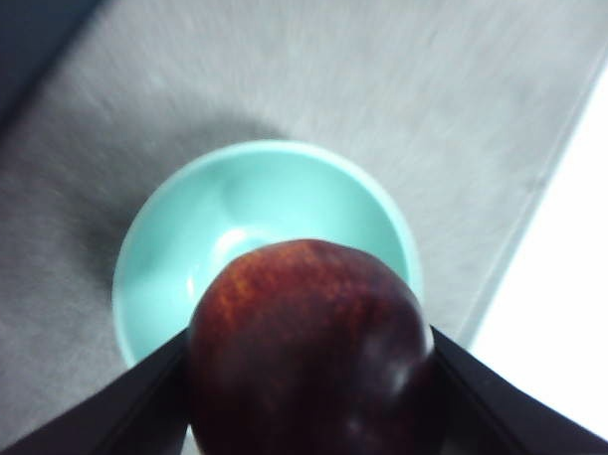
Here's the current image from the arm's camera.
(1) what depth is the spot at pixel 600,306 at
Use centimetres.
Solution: Depth: 29 centimetres.
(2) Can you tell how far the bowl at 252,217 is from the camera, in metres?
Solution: 0.23 metres, roughly.
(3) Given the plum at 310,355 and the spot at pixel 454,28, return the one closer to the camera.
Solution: The plum at 310,355 is nearer.
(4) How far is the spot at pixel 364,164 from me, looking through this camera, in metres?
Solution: The camera is 0.25 metres from the spot at pixel 364,164.
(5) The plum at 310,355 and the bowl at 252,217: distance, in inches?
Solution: I'd say 6 inches.
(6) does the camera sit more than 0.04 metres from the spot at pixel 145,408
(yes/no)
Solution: Yes
